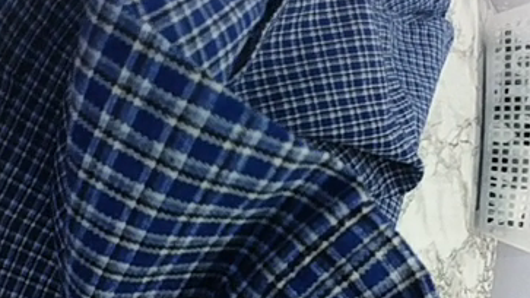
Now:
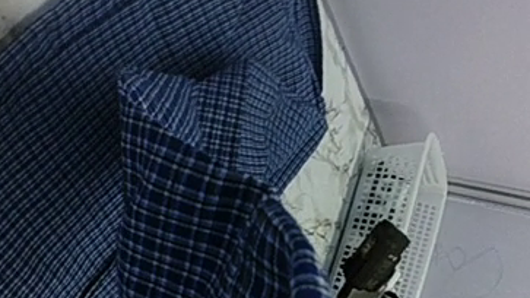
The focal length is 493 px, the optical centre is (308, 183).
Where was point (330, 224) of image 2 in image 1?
[470, 123]
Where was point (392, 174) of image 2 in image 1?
[525, 44]
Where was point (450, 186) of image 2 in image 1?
out of view
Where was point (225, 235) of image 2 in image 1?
moved
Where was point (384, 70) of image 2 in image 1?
out of view
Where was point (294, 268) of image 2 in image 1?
on the gripper
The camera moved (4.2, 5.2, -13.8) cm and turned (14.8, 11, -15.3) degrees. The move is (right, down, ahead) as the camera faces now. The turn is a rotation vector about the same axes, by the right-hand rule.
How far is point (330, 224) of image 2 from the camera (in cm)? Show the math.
Match in image 1: (470, 123)
Lens distortion: too large to triangulate
Depth by eye ~ 70.3 cm
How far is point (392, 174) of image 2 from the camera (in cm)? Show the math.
Match in image 1: (525, 44)
Lens distortion: too large to triangulate
Depth by eye ~ 73.0 cm
